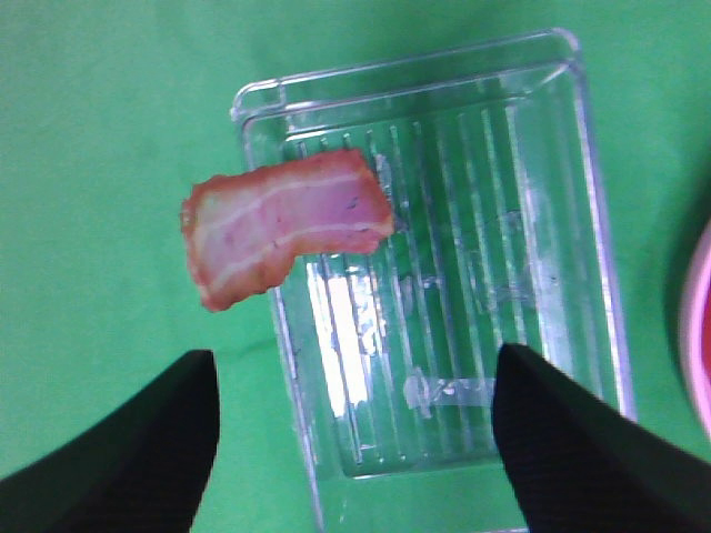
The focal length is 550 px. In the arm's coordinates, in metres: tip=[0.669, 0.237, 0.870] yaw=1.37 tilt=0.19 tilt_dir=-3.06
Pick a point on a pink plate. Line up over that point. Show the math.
Pink plate: at (694, 328)
Spot straight below the gripper: (363, 258)
Error right in the picture ~ 0.148 m
Error up in the picture ~ -0.026 m
Picture right, in the arm's axes = (cos(yaw), sin(yaw)) = (cos(1.37), sin(1.37)) = (0.199, 0.980)
Picture up, in the arm's axes = (-sin(yaw), cos(yaw)) = (-0.980, 0.199)
Move = error right * picture right + error up * picture up = 0.148 * (0.199, 0.980) + (-0.026) * (-0.980, 0.199) = (0.055, 0.140) m
Goal = tip + move = (0.669, 0.237) + (0.055, 0.140) = (0.724, 0.377) m
Length of the move = sqrt(0.055**2 + 0.140**2) = 0.150 m
Lined up to begin with (within 0.02 m)? 0.150 >= 0.02, so no
